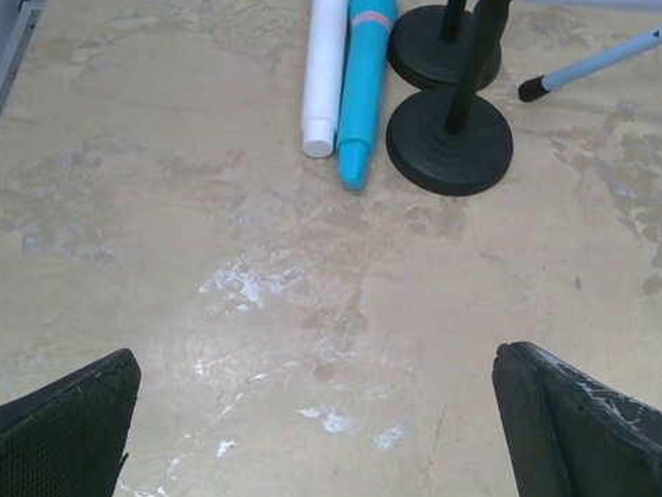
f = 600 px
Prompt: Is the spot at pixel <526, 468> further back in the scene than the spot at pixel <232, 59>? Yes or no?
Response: no

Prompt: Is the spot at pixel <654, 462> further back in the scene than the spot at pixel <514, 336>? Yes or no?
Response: no

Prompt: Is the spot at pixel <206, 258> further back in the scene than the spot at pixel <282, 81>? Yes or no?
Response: no

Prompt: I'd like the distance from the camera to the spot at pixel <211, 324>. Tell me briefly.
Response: 426 mm, roughly.

